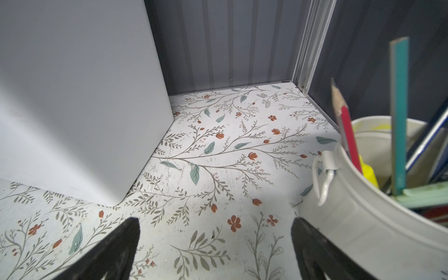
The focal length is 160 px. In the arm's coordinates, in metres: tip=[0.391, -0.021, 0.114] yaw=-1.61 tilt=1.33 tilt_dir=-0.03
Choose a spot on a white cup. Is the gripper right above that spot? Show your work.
White cup: pixel (363, 218)
Where the gripper would land: (220, 270)
Error right in the picture ≈ 0.099 m
Error up in the picture ≈ 0.006 m
Picture right, in the arm's axes = (cos(yaw), sin(yaw)) = (cos(-1.61), sin(-1.61)) = (-0.039, -0.999)
Picture up, in the arm's axes = (-sin(yaw), cos(yaw)) = (0.999, -0.039)
Move = error right * picture right + error up * picture up = 0.099 * (-0.039, -0.999) + 0.006 * (0.999, -0.039) = (0.002, -0.099) m
New position = tip + move = (0.391, -0.021) + (0.002, -0.099) = (0.393, -0.120) m
Distance to move = sqrt(0.002^2 + (-0.099)^2) = 0.099 m
Lined up (within 0.02 m)? 0.099 >= 0.02, so no
